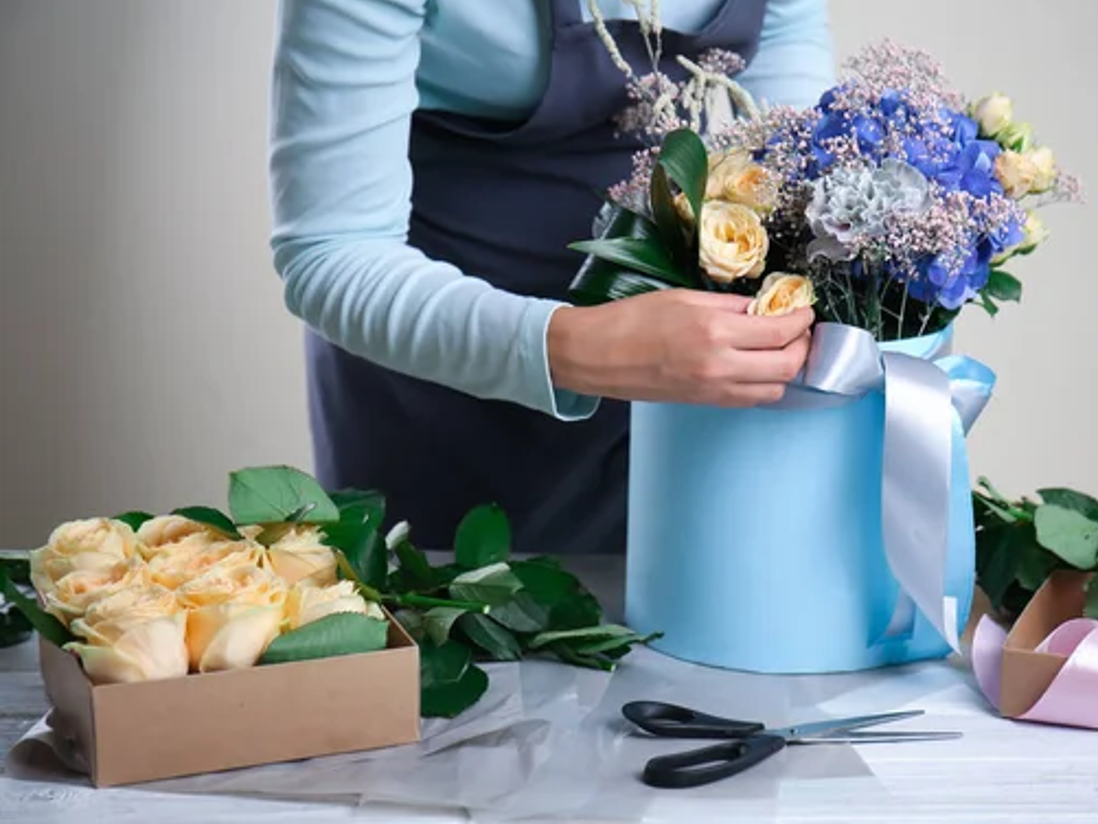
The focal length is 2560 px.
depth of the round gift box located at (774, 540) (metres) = 1.53
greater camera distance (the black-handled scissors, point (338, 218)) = point (338, 218)
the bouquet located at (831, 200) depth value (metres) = 1.45
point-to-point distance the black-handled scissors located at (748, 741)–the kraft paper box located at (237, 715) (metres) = 0.28
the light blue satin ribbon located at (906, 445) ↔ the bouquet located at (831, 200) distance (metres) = 0.15
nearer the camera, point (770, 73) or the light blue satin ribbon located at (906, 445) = light blue satin ribbon located at (906, 445)
